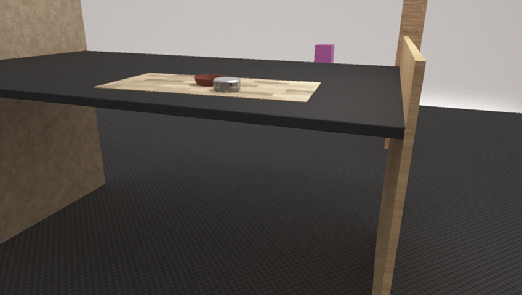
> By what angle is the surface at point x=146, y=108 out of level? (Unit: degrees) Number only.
89
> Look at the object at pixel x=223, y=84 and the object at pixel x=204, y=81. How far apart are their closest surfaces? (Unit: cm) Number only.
1.8
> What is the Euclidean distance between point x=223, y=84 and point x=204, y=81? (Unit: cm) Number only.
11.0
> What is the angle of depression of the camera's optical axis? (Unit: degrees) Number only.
19
